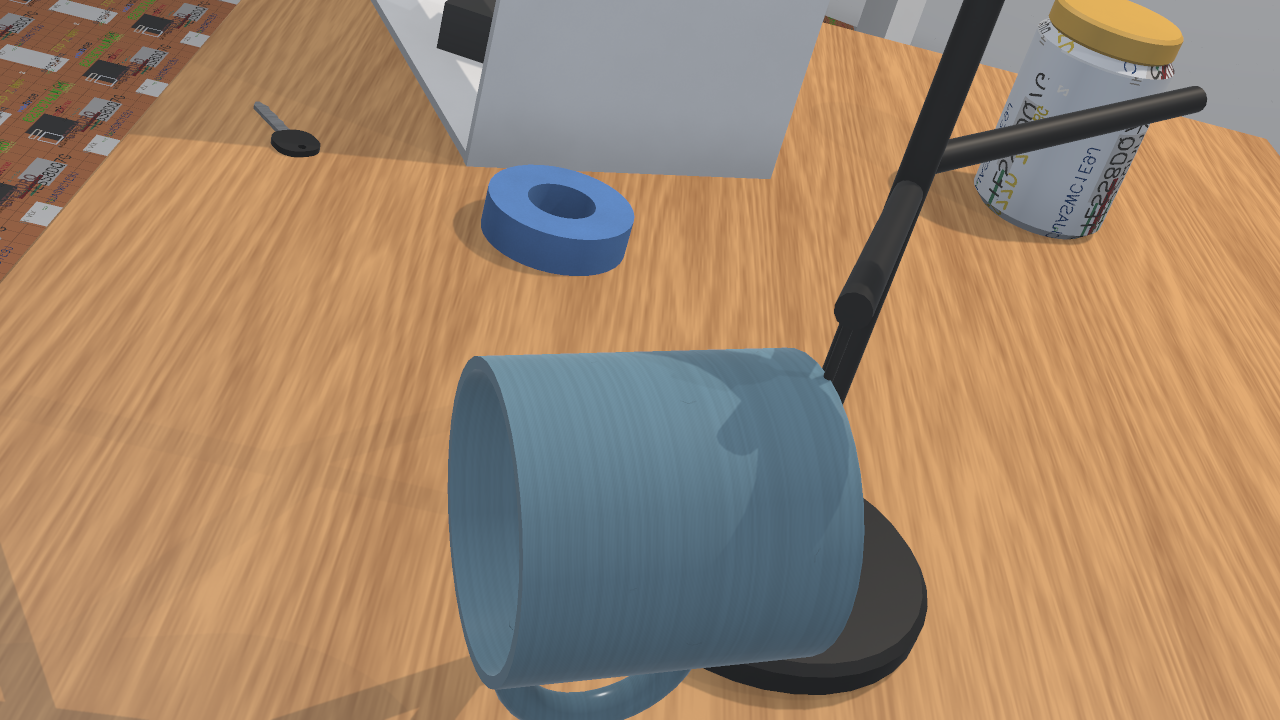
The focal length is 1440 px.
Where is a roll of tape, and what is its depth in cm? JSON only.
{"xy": [549, 234], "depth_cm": 63.0}
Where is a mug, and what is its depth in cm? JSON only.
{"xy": [647, 520], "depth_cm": 30.1}
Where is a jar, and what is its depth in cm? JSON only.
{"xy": [1069, 79], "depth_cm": 76.3}
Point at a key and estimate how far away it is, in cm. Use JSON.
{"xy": [288, 137], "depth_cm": 67.8}
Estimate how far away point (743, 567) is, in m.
0.310
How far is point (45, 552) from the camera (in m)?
0.430
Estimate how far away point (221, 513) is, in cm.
46.2
